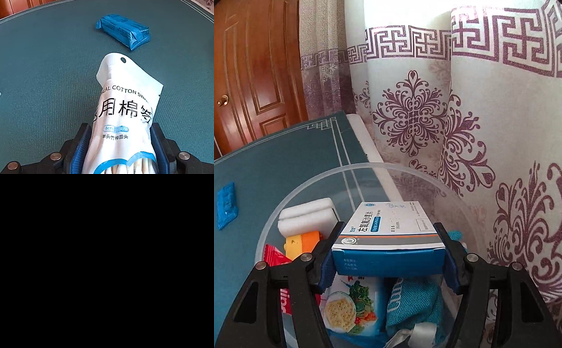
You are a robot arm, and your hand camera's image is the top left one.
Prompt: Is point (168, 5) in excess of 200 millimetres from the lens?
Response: yes

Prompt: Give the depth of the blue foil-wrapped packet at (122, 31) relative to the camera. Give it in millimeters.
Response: 224

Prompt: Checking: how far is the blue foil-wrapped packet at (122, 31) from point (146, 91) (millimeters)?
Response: 136

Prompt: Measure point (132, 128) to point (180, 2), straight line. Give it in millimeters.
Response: 447

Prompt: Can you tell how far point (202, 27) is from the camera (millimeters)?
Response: 272

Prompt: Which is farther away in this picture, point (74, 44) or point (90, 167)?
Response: point (74, 44)

